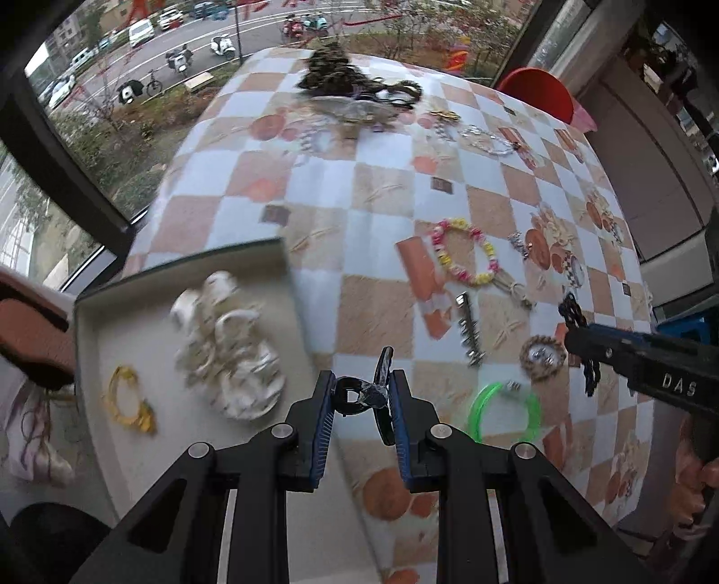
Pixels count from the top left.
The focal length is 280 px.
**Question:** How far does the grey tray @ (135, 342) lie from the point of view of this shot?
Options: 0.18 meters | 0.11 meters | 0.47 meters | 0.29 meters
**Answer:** 0.18 meters

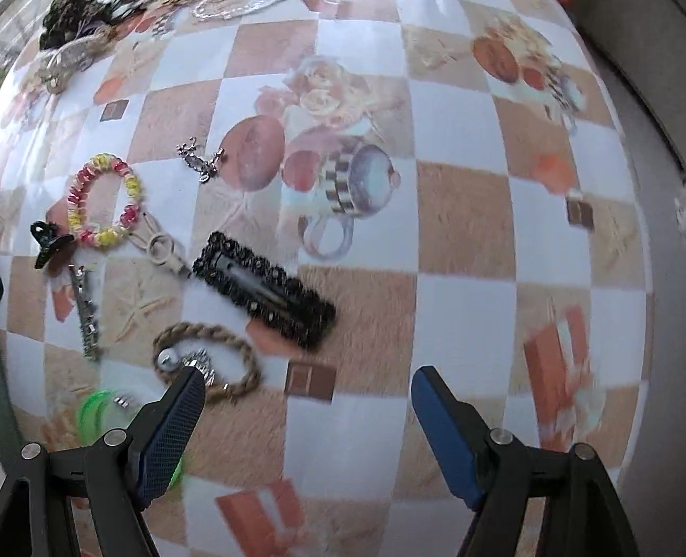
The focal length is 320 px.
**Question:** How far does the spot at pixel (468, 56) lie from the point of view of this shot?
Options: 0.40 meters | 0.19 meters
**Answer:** 0.19 meters

